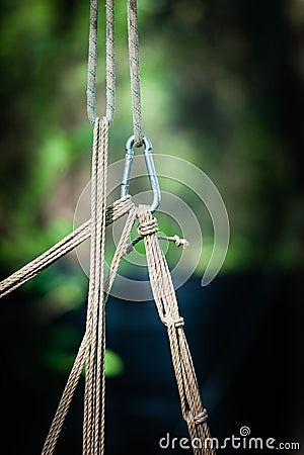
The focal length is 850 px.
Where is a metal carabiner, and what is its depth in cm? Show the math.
Pixel: (149, 170)
Edges: (132, 135), (151, 211)
Apparent span = √((151 - 132)² + (211 - 135)²) = 78 px
Physical span ≈ 7.9 cm
Distance from the camera = focal length × physical span / apparent span = 850 × 7.9 / 78 = 86.1 cm
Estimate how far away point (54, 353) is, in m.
1.154
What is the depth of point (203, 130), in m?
1.160
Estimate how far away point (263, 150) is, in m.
1.167
